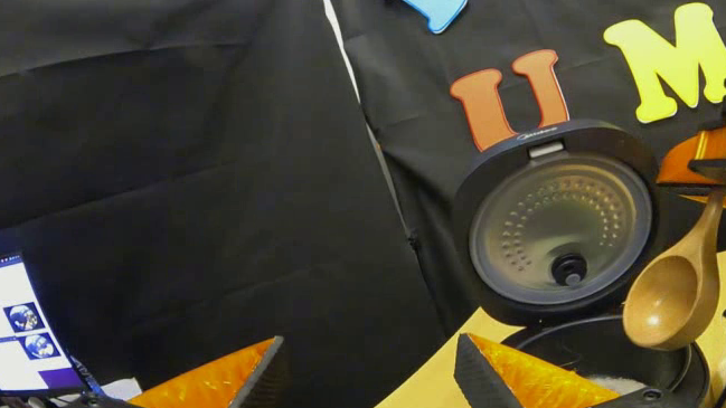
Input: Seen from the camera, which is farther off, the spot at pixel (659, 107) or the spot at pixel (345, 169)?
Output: Looks like the spot at pixel (345, 169).
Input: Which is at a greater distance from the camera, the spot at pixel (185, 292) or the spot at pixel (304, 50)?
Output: The spot at pixel (304, 50) is more distant.
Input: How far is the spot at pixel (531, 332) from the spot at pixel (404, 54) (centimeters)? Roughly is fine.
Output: I get 97cm.
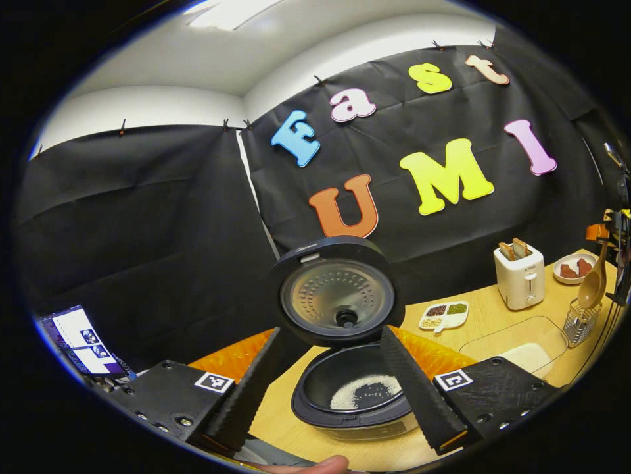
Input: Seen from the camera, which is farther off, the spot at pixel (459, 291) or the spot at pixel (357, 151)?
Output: Looks like the spot at pixel (357, 151).
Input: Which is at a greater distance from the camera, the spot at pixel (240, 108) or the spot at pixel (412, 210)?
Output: The spot at pixel (240, 108) is more distant.
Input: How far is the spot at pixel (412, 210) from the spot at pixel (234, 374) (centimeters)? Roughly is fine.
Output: I get 82cm.
